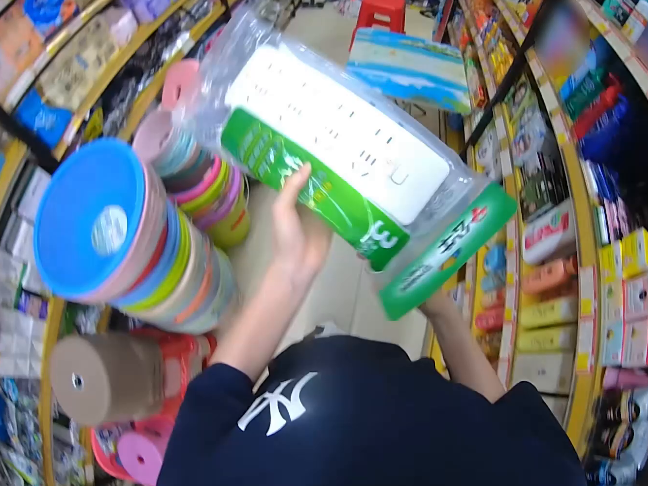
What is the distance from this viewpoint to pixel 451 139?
153.1 centimetres

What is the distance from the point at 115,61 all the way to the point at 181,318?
2.918ft

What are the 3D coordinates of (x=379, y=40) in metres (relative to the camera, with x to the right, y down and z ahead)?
(0.300, -1.075, 1.289)

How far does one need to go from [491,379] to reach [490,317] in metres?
0.514

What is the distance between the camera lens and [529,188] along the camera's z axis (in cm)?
65.8

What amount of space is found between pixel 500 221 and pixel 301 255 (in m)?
0.194

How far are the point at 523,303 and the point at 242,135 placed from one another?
69.1 centimetres

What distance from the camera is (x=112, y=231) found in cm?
57.6

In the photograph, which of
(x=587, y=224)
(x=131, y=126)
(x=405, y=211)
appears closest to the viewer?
(x=405, y=211)

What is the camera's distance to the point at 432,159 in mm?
255

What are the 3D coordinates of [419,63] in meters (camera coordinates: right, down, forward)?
(0.480, -0.900, 1.241)

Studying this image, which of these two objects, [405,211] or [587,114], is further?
[587,114]

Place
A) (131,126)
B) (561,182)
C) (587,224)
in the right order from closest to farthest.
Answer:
(587,224), (561,182), (131,126)

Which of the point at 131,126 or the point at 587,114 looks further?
the point at 131,126

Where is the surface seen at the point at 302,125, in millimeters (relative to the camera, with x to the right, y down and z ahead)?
(-20, -110, 265)

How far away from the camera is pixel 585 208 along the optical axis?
40.4cm

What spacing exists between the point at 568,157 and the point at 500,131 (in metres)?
0.399

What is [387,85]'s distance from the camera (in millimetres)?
1187

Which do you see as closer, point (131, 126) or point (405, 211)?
point (405, 211)

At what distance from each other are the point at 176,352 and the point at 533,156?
52.18 inches

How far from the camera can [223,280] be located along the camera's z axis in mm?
999

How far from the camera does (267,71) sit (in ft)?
0.831

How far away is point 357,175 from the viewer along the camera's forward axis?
268mm
